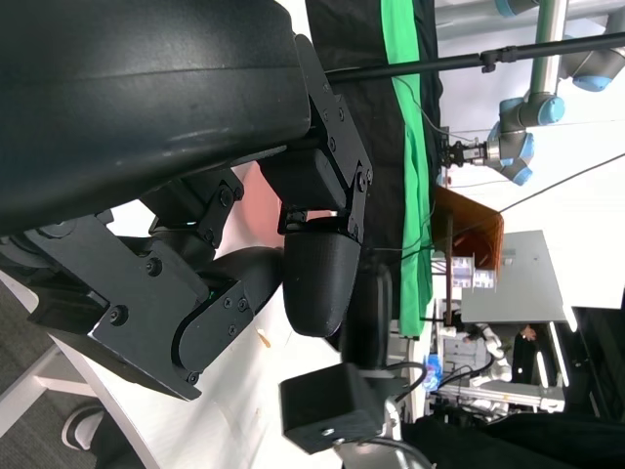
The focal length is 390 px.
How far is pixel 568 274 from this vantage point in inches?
89.25

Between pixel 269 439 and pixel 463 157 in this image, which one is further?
pixel 463 157

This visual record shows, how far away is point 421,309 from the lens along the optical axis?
1.14 metres

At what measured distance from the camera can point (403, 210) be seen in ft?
3.22

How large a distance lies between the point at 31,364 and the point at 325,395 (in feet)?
3.45

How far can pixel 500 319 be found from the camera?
140.3cm

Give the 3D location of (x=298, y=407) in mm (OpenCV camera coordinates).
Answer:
(-10, 95, 210)

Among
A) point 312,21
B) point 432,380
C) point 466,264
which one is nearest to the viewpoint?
point 312,21

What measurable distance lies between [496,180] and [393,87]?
4.670 feet

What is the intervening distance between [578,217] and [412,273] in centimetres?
153.7

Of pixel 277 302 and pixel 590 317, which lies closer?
pixel 277 302

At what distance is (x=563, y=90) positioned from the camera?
177.9 centimetres

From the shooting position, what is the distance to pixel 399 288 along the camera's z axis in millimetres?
1099

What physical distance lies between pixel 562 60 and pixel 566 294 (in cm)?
148.8

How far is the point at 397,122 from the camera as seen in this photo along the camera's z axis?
87.9cm

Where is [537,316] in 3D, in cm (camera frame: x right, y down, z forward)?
(78.3, 29.0, 136.7)

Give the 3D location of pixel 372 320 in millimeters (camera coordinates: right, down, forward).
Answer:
(41, 65, 292)

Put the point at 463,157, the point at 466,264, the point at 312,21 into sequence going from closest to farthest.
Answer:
the point at 312,21
the point at 466,264
the point at 463,157

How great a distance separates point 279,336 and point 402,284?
67.8cm

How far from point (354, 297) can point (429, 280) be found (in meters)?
0.99

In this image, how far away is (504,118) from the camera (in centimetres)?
121.6

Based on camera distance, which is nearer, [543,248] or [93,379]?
[93,379]

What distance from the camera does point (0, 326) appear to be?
0.89 m
